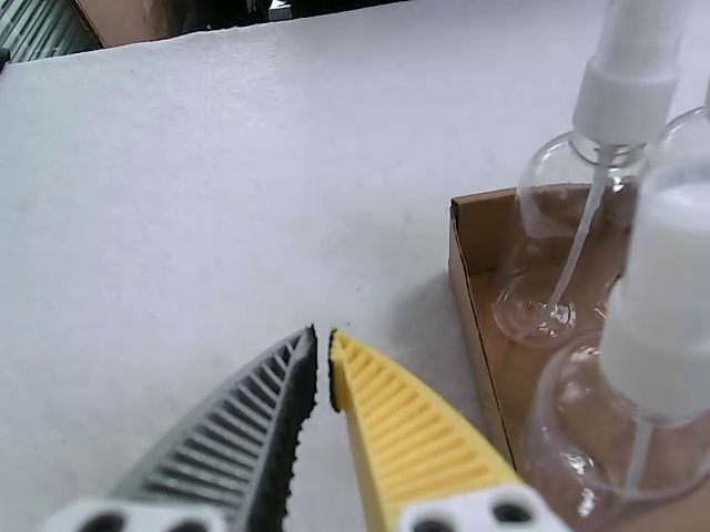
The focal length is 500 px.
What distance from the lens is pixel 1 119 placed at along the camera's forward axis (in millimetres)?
383

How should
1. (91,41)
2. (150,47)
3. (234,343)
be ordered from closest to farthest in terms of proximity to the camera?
(234,343) < (150,47) < (91,41)

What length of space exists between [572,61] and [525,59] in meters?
0.031

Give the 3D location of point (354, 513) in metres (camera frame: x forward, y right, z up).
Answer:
(0.192, 0.000, -0.094)

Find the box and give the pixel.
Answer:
(473,266)

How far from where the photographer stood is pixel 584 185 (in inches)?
5.97

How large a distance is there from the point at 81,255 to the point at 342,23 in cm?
26.8

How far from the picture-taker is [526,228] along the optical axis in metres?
0.177

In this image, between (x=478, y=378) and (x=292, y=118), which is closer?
(x=478, y=378)

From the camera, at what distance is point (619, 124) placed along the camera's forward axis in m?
0.131

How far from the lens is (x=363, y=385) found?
11.6cm

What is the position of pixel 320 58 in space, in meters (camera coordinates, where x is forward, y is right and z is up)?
(0.380, -0.026, 0.159)

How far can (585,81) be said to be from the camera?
13.4 cm

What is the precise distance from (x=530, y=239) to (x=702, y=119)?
63 millimetres

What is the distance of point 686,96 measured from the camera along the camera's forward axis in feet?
1.008

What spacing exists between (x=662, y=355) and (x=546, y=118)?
25.2 cm

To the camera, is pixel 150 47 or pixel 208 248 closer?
pixel 208 248

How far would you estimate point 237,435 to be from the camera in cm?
9.5
